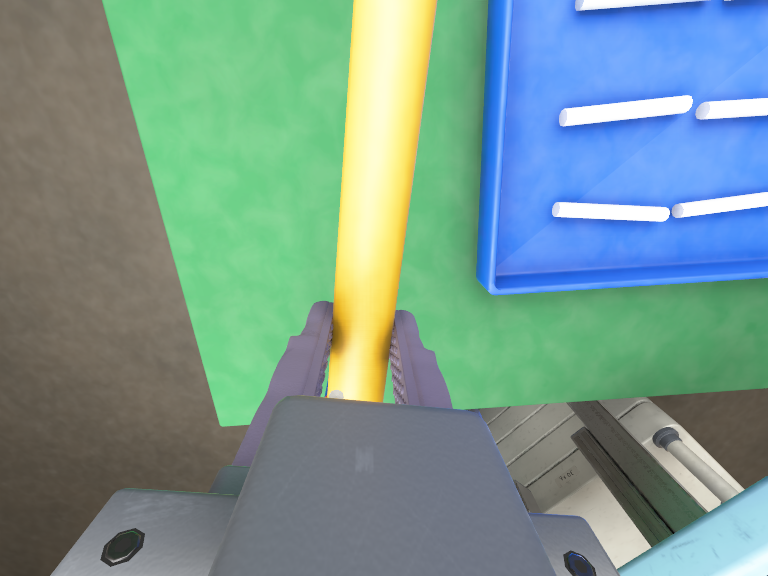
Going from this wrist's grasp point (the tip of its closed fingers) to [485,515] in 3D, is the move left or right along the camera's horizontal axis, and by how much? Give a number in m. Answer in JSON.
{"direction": "right", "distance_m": 0.021}

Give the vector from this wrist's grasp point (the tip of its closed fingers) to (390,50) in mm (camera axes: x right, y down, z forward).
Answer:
(13, -92, -62)

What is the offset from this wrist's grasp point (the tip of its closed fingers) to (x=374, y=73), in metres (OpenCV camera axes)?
(0.008, -0.086, -0.059)

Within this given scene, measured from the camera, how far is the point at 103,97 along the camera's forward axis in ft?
3.237

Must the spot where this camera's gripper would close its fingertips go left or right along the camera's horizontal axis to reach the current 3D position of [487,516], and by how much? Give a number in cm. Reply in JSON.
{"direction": "right", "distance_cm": 2.1}

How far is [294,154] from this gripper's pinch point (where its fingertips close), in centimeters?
30.5

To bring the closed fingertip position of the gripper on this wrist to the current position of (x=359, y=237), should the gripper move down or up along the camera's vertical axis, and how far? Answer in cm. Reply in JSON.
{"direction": "up", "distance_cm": 3.6}

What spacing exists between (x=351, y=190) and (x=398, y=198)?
0.058 ft

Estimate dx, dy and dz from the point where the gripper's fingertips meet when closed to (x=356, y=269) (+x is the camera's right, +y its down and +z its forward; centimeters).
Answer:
(0.0, -2.4, -3.7)

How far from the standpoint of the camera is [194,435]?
1.422 m

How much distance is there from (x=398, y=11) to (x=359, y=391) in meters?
0.140

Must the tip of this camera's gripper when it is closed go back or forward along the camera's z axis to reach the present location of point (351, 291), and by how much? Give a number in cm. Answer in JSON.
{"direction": "back", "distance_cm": 3.3}

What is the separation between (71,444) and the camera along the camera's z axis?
55.60 inches

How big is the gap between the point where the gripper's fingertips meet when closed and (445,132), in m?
0.316

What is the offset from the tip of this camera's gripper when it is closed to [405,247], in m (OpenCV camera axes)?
(0.039, -0.070, 0.275)

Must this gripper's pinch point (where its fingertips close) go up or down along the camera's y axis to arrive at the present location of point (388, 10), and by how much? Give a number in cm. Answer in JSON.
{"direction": "up", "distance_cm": 10.1}

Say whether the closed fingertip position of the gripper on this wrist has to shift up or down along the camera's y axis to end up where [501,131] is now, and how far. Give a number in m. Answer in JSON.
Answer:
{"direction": "up", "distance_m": 0.180}

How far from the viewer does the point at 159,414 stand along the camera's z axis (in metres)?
1.378

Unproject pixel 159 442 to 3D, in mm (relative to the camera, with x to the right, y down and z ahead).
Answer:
(-961, 662, 1427)
